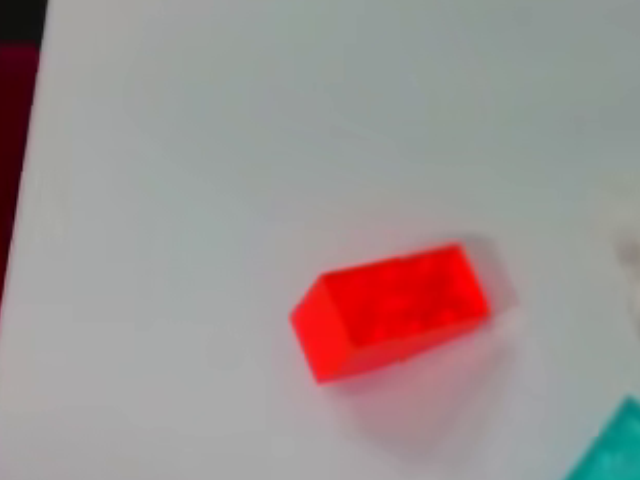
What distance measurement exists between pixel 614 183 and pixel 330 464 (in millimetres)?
78

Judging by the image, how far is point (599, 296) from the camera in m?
0.238

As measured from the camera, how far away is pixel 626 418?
225 mm

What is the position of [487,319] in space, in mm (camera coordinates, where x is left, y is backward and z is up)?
(-32, -240, -15)

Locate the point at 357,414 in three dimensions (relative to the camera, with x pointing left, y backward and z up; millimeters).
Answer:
(-7, -243, -34)

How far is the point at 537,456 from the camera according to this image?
233mm

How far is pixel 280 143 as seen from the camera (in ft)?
0.858

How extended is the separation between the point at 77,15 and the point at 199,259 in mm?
64

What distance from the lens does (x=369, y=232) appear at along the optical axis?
0.827 ft

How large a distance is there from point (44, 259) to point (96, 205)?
0.015 meters

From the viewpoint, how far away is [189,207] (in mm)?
262

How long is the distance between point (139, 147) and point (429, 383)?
0.080 metres

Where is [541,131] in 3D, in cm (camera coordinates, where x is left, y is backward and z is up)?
(-4.5, -25.0, 2.2)

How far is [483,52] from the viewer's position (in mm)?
257

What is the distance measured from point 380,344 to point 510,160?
0.049 metres

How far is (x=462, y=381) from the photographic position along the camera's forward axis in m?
0.240

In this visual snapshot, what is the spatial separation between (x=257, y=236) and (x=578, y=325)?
0.067 meters

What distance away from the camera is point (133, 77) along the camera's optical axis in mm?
273
